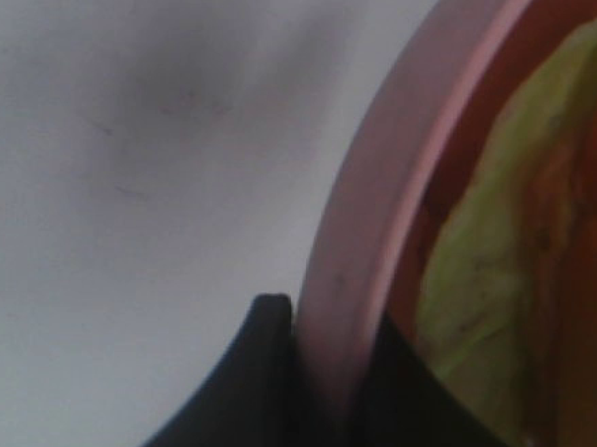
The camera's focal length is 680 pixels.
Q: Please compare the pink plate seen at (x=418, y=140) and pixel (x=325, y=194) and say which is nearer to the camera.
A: the pink plate seen at (x=418, y=140)
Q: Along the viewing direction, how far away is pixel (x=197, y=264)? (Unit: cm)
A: 25.3 centimetres
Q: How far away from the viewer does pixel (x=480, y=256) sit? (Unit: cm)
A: 12.1 centimetres
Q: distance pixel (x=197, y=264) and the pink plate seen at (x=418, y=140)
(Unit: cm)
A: 17.6 centimetres
